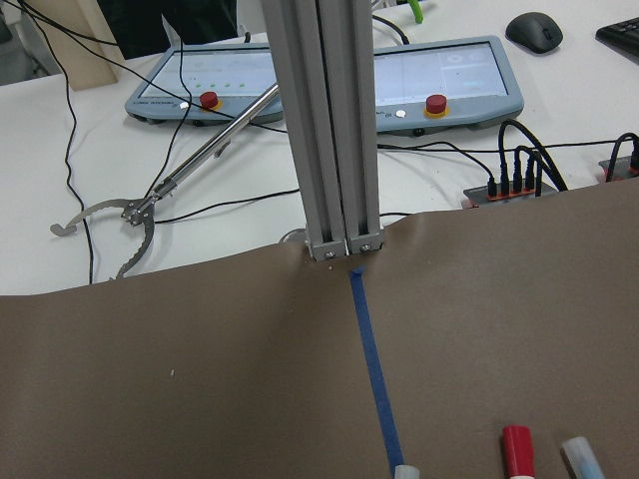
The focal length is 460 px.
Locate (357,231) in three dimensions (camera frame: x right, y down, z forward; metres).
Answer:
(0.033, -0.006, 0.400)

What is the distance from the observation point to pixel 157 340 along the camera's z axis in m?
0.397

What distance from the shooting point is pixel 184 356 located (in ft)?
1.259

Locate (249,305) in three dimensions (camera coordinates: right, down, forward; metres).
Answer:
(-0.062, 0.060, 0.407)

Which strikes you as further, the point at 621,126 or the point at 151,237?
the point at 621,126

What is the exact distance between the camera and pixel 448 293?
0.389m

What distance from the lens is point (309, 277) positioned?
418mm

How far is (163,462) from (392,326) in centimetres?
19.9

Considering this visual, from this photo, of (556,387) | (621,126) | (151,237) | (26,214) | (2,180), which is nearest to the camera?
(556,387)

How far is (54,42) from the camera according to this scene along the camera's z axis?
2.767 feet

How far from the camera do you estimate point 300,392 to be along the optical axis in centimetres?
35.1

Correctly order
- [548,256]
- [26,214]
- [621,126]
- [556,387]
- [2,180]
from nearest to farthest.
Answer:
[556,387], [548,256], [621,126], [26,214], [2,180]

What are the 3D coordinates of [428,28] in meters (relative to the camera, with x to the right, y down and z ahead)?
(0.212, -0.407, 0.894)

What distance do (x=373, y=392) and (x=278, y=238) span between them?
0.967 feet

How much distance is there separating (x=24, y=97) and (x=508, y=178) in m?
0.937

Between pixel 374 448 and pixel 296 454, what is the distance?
0.181ft

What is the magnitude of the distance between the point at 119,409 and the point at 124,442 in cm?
2.7

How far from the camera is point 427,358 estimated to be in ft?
1.164

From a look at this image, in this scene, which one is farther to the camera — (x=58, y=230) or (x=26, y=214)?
(x=26, y=214)

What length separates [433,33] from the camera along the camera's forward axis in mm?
880

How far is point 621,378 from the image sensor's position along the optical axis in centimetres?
32.6

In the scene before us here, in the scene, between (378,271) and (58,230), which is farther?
(58,230)

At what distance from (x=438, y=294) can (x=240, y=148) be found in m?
0.450
